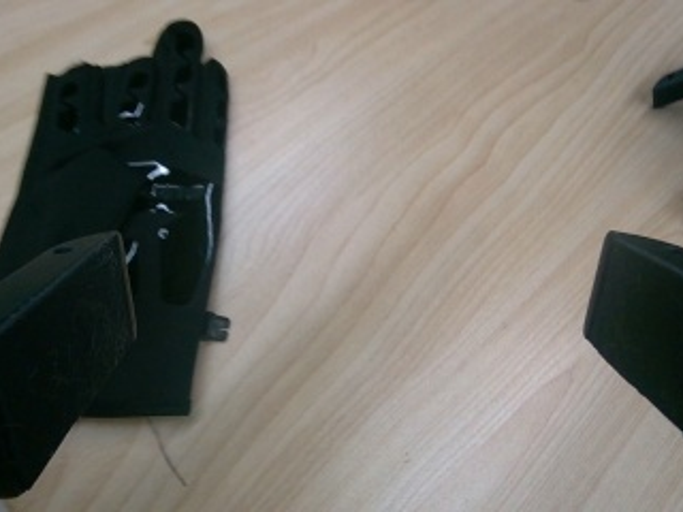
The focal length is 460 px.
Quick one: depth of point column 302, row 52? 28.8 cm
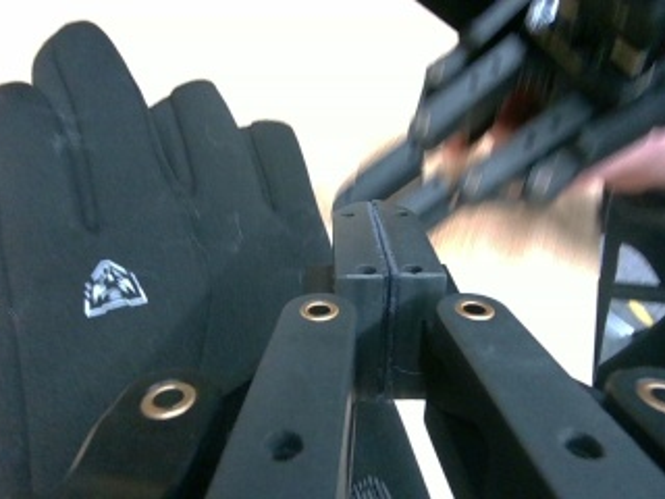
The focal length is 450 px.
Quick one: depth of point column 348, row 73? 26.8 cm
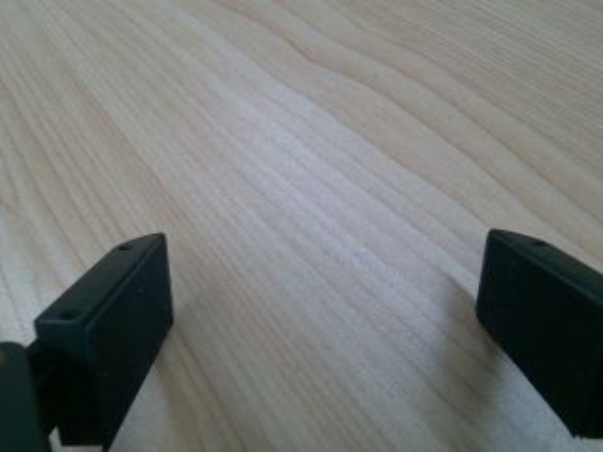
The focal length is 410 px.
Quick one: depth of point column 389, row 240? 11.3 cm
